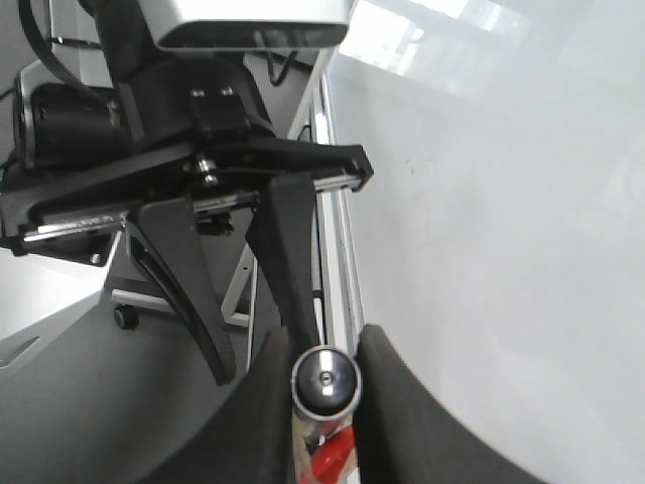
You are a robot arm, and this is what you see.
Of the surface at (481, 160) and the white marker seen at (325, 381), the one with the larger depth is the surface at (481, 160).
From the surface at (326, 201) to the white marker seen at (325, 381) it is 57.8 cm.
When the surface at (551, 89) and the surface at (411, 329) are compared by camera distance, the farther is the surface at (411, 329).
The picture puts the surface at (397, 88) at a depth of 53.0 cm.
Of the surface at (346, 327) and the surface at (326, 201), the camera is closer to the surface at (346, 327).
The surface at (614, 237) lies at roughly 22.4 cm from the camera.
